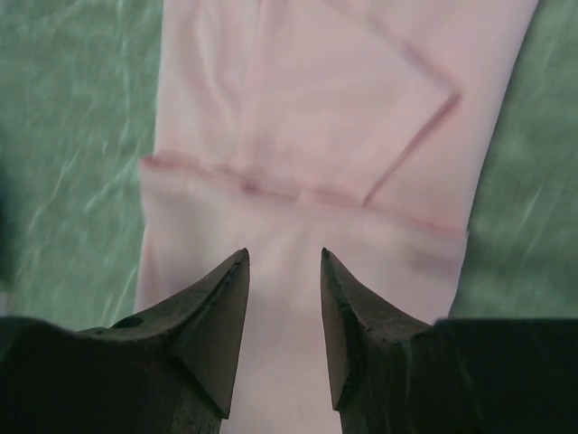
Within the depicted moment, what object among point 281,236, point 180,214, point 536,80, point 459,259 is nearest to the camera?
point 536,80

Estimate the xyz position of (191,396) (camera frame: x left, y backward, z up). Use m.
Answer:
(0.021, -0.072, -0.037)

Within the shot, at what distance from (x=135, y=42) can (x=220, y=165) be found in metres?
0.13

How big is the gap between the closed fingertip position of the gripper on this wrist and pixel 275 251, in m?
0.10

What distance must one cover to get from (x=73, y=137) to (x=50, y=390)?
13.87 inches

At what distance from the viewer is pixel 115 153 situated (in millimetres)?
305

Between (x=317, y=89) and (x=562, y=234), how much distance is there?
15.6cm

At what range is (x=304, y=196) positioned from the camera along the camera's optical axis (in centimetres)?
23.4

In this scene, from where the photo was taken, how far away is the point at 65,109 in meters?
0.33

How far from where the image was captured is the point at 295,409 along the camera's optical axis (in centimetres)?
24.8

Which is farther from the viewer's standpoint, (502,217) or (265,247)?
(265,247)

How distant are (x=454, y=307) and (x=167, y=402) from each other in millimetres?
182

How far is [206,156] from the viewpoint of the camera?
10.39 inches

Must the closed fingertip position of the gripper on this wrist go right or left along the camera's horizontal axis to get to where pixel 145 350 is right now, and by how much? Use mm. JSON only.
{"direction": "left", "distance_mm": 16}

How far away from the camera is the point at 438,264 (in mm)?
205

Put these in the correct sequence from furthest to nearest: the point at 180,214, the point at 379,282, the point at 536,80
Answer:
the point at 180,214 > the point at 379,282 > the point at 536,80

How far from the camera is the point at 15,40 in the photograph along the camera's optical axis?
0.34 meters

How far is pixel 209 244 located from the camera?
268 mm

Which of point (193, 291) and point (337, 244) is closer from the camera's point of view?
point (193, 291)

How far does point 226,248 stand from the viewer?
0.863ft

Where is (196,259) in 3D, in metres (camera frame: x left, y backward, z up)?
(0.076, -0.272, -0.034)

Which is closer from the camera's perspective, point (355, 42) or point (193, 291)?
point (193, 291)

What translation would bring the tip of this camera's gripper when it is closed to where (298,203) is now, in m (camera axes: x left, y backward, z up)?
(-0.007, -0.088, 0.026)

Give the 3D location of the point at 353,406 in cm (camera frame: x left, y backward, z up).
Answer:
(-1.1, -7.0, -3.8)

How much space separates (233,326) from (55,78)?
33.5 cm

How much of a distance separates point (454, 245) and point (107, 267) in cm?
29.5

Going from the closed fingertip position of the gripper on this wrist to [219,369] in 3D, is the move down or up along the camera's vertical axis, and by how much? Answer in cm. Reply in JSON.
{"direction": "down", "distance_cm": 2.3}
